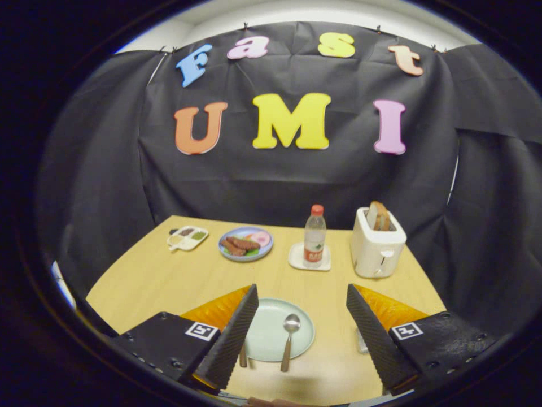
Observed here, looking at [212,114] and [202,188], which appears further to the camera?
[202,188]

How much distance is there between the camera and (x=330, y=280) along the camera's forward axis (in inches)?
18.32

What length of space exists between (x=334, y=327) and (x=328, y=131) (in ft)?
2.654

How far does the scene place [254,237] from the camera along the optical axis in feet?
2.272

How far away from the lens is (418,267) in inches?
16.62

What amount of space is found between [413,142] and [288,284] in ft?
2.839

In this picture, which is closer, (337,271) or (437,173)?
(337,271)

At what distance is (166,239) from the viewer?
714mm

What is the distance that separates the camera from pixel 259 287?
0.463 m

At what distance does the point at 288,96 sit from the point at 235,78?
0.321m

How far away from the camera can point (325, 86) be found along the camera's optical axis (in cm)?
63.3

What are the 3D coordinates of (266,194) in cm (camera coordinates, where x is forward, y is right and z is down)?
(86.8, -2.4, -4.8)

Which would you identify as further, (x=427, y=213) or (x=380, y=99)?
(x=427, y=213)

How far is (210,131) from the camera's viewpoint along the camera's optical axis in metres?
0.811

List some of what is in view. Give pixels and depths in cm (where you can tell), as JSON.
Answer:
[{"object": "wire cutlery holder", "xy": [362, 342]}, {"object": "pale green plate", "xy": [271, 338], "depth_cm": 28.9}, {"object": "fork", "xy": [243, 358]}]

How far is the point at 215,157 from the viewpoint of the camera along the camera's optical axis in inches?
33.55

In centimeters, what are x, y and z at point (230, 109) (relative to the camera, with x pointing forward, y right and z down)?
(75.8, -21.9, -51.8)

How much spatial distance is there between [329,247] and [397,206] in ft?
1.499
